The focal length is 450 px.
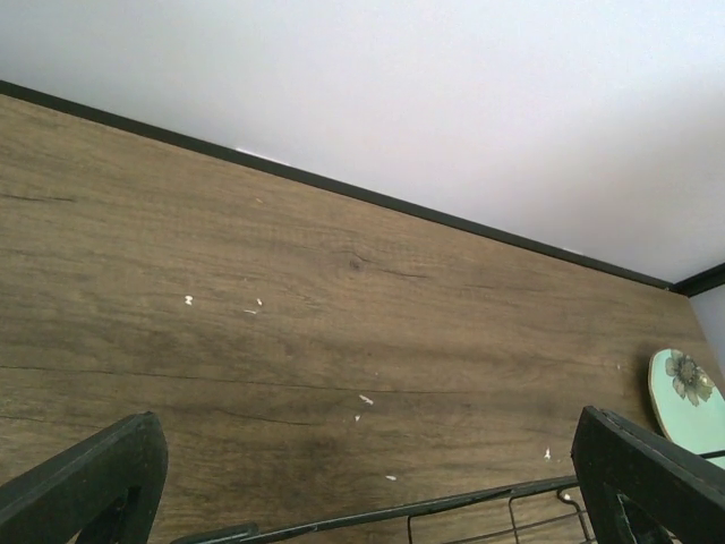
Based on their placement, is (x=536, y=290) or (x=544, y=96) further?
(x=536, y=290)

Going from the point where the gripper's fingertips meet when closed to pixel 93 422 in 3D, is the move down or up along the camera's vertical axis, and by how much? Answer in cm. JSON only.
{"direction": "down", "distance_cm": 6.7}

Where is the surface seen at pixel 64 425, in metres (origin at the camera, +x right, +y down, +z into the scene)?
(-0.204, 0.101, 0.295)

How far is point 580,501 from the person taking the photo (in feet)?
1.59

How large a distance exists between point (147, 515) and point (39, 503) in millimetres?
32

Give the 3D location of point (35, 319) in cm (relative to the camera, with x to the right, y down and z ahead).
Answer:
(-23.8, 3.1, 31.5)

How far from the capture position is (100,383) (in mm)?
317

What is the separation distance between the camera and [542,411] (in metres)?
0.52

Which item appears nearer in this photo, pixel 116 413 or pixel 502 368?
pixel 116 413

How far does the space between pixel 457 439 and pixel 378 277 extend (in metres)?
0.19

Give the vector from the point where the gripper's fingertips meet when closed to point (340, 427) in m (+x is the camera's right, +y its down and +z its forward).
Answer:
(-0.024, 0.099, 0.296)

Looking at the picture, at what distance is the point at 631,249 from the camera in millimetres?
770

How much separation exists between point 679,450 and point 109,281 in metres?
0.38

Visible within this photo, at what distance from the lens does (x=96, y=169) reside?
1.275ft

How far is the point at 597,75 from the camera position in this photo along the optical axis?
0.44 metres

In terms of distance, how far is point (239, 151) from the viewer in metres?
0.50

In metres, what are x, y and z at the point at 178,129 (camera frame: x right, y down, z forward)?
(-0.200, -0.155, 0.467)

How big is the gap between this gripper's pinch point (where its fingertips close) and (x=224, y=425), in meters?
0.29

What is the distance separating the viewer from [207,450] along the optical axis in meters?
0.33

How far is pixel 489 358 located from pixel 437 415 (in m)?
0.11

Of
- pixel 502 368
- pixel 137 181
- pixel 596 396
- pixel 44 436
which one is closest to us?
pixel 44 436

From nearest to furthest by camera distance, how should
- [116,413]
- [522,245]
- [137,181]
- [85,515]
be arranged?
[85,515] → [116,413] → [137,181] → [522,245]

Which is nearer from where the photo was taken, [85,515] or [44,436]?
[85,515]

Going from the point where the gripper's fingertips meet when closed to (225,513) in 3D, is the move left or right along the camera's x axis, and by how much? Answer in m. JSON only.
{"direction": "left", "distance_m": 0.103}

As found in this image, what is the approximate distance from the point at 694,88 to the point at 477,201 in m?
0.26

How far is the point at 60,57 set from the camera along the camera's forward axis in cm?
38.7

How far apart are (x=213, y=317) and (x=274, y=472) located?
0.14 m
